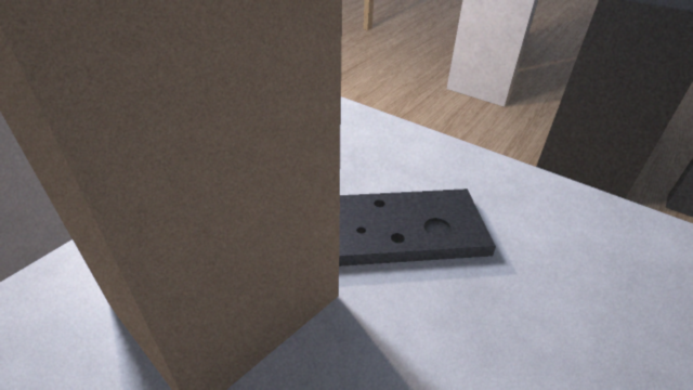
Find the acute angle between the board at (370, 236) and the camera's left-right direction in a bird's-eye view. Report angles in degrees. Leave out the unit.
6
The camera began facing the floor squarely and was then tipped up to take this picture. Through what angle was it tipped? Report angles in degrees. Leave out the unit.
50
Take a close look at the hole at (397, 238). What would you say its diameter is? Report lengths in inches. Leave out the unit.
0.4
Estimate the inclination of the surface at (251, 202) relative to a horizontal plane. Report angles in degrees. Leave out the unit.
90
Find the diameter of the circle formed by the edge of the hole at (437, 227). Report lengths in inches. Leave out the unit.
0.8
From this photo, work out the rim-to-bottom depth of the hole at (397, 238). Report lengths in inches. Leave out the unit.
0.3
